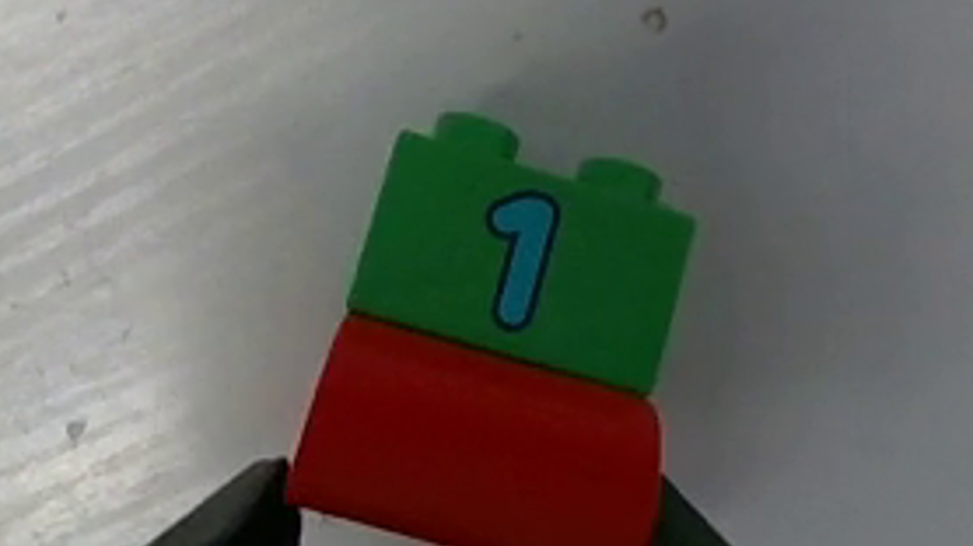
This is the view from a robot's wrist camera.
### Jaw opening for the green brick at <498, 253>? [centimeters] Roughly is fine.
2 centimeters

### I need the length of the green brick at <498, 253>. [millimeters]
30 millimeters

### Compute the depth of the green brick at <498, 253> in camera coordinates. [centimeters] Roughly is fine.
13 centimeters

